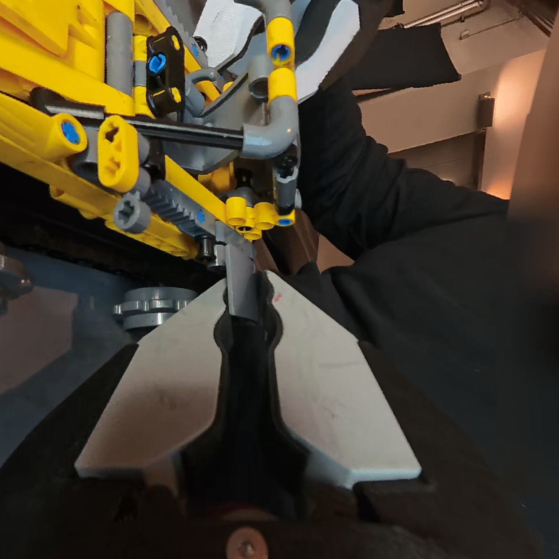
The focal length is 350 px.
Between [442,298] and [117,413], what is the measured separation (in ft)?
1.01

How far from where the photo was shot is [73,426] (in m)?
0.07

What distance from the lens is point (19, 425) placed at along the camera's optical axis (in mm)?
99

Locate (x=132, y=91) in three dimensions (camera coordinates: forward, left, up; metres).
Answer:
(0.090, 0.038, 0.047)

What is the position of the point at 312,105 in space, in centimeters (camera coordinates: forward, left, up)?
(36.3, -2.9, 16.8)

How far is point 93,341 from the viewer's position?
131 millimetres

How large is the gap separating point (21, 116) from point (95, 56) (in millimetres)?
32

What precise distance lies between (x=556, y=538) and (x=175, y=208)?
0.30 m

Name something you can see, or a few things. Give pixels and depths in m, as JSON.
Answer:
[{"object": "short grey beam", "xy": [239, 274], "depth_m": 0.121}]

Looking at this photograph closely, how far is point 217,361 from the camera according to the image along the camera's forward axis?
85 mm

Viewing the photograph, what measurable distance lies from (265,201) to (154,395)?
0.254 feet

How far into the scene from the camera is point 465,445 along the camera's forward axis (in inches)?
2.74

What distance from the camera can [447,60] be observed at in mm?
1134

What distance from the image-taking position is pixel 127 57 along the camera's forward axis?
0.295ft

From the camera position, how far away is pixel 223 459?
0.24m
